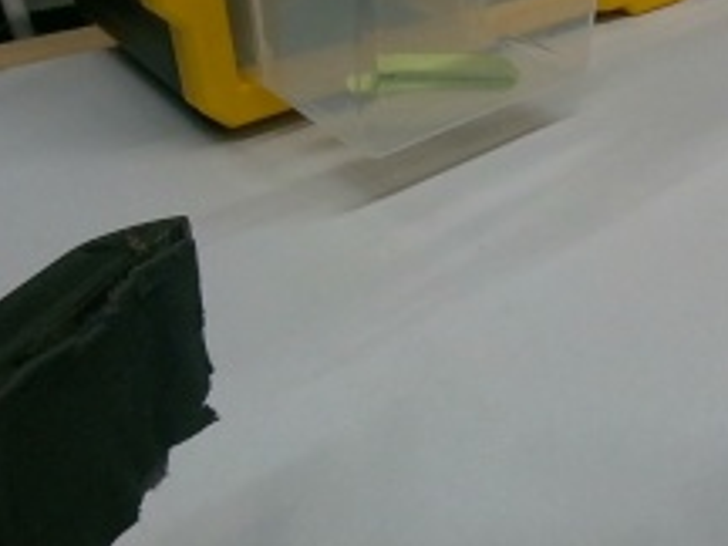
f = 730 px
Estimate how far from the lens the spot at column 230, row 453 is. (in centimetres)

around 18.9 cm

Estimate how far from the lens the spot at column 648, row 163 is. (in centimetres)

around 28.0 cm

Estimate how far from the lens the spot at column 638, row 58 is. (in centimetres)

around 36.3 cm

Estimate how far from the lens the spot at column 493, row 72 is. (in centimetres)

around 26.3 cm

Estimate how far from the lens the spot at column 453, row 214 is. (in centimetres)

around 26.1 cm

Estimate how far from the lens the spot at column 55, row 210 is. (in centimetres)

around 27.9 cm

